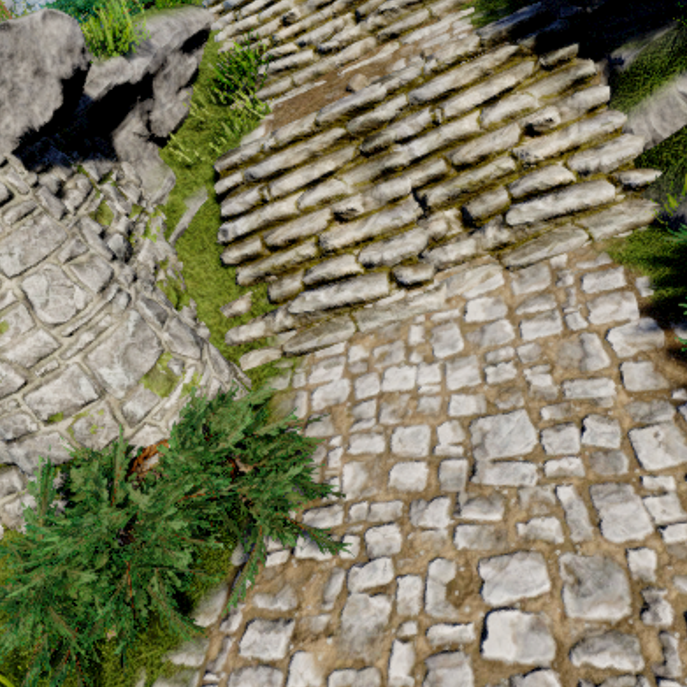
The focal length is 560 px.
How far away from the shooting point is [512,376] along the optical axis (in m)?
4.87

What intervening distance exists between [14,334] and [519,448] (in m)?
4.15

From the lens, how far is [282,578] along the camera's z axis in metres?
4.48

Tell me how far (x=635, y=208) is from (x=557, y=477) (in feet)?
9.19

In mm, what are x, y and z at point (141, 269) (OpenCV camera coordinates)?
(-2302, -878, 6394)

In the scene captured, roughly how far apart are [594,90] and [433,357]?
340 cm

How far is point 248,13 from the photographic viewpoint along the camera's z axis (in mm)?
9242

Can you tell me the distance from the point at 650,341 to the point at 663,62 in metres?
3.00

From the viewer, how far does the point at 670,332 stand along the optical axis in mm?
4477

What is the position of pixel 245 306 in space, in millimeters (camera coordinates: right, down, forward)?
(-1161, -478, 6685)

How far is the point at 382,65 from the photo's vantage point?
744cm

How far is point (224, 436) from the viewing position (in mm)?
4788

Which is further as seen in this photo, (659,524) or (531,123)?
(531,123)

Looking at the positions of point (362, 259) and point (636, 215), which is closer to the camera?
point (636, 215)

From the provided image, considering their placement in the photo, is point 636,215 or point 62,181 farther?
point 62,181

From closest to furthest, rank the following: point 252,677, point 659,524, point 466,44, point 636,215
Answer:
point 659,524, point 252,677, point 636,215, point 466,44

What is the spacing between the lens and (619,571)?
358cm

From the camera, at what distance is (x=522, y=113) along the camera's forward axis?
6040 mm

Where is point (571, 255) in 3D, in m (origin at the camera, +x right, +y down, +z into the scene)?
(2.22, -0.88, 5.35)

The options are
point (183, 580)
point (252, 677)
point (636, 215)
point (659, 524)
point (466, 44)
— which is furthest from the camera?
point (466, 44)

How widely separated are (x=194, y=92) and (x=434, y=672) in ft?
28.0

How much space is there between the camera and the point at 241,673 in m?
4.09

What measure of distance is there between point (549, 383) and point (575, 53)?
3.91 m
